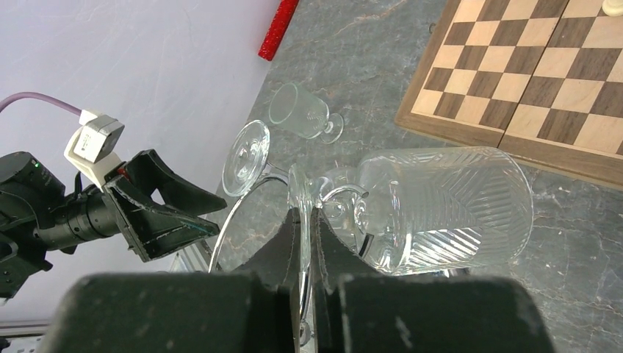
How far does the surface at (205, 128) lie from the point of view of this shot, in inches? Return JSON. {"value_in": 31.9}
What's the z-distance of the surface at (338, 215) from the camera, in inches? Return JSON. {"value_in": 6.2}
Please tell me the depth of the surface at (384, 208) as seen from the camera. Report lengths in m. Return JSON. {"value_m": 0.152}
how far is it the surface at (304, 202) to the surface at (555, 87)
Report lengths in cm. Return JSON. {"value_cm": 30.8}
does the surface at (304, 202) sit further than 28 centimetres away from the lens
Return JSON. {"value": false}
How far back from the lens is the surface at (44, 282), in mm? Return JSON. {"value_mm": 722}
